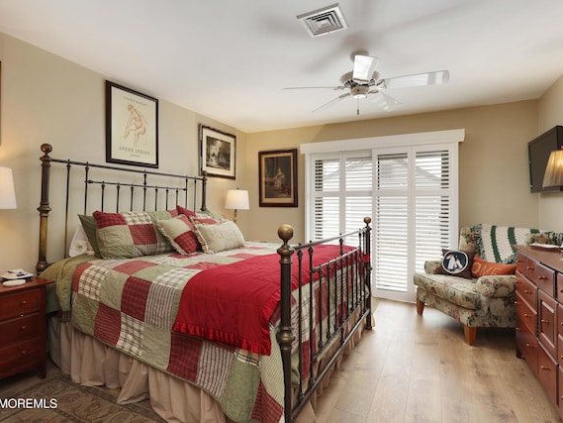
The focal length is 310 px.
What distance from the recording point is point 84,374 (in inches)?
80.5

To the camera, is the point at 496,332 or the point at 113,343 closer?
the point at 113,343

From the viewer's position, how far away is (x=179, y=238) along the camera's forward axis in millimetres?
2607

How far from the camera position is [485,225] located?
349 centimetres

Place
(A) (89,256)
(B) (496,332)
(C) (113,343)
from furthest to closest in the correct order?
(B) (496,332)
(A) (89,256)
(C) (113,343)

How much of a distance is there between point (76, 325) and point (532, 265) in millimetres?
3082

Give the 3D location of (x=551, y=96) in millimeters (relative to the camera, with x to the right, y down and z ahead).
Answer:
(2637, -1121, 3084)

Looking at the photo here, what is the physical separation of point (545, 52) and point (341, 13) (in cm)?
180

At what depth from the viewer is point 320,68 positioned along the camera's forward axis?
270cm

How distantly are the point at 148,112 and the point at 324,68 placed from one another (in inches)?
74.0

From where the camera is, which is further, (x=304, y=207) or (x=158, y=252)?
(x=304, y=207)

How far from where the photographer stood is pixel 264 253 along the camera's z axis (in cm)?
265

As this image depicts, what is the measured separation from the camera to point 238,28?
210 cm

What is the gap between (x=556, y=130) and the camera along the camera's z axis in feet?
9.01

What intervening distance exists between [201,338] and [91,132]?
7.30 feet

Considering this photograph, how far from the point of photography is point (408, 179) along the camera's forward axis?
12.8ft

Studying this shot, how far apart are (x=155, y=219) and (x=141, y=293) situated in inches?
43.2

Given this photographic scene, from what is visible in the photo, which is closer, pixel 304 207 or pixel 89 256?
pixel 89 256

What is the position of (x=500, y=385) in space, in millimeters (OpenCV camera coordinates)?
(1440, 1149, 2073)

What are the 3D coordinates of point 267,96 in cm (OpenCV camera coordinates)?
(-16, -126, 339)

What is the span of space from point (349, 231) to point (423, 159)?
51.5 inches

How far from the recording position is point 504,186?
3.60m

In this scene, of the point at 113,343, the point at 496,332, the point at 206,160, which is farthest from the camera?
the point at 206,160
